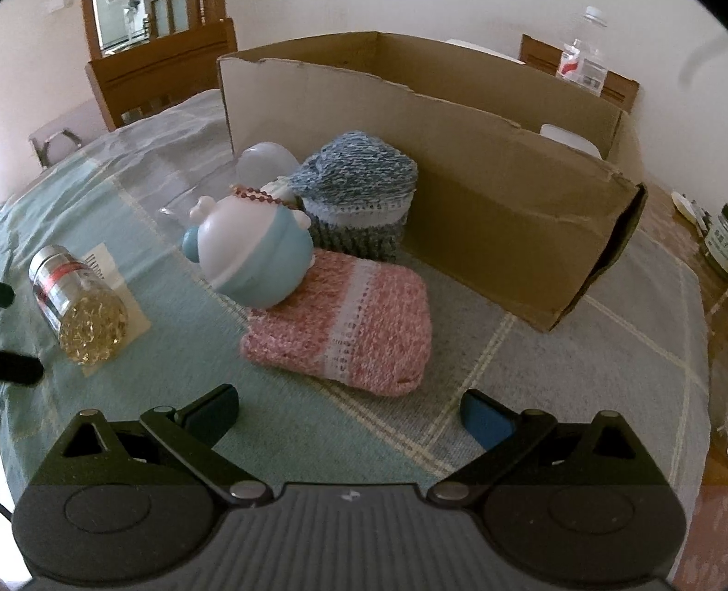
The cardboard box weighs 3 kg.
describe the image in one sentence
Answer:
A gripper's black fingers are in front of a cloth-covered table holding an open cardboard box, a pink fuzzy item with a white stripe, a blue-grey knit item, a round white and light blue figure and a small container with gold contents.
how far away is the blue knit pouch at pixel (357, 201) from the cardboard box at pixel (500, 216)
Answer:
67 millimeters
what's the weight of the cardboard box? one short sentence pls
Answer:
The cardboard box weighs 3 kg.
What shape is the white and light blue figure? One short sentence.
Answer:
It's roughly round, like a ball with small bumps.
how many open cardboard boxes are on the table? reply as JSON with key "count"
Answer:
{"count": 1}
